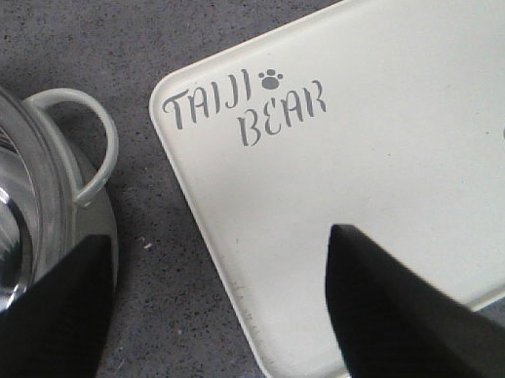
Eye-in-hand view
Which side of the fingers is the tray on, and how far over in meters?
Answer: right by 0.141 metres
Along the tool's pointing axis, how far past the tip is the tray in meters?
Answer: 0.274 metres
